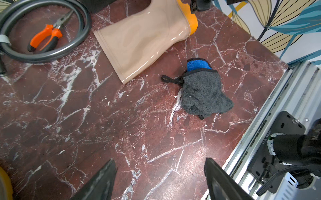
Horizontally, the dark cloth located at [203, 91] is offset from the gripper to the right.
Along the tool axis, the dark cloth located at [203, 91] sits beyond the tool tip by 167 millimeters.
